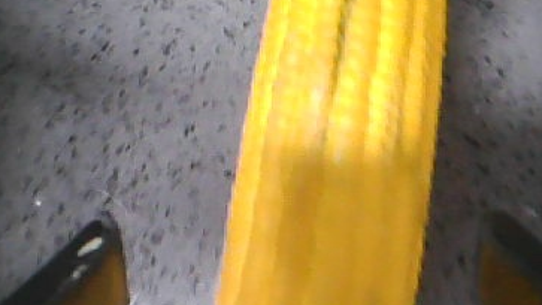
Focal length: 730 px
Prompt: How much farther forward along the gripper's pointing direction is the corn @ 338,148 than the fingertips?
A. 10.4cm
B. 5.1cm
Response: B

